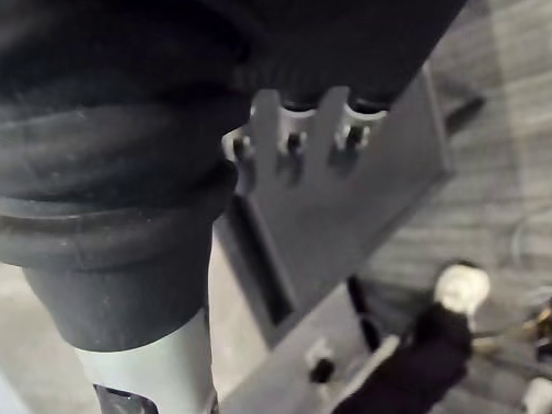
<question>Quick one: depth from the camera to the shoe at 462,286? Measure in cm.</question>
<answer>75.0</answer>
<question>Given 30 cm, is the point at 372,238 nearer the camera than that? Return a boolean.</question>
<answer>False</answer>
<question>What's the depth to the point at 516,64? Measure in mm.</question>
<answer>522</answer>
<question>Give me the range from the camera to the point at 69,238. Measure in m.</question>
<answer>0.052</answer>
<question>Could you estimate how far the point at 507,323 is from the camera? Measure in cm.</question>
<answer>79.1</answer>
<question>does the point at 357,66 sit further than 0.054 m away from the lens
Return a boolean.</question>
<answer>True</answer>
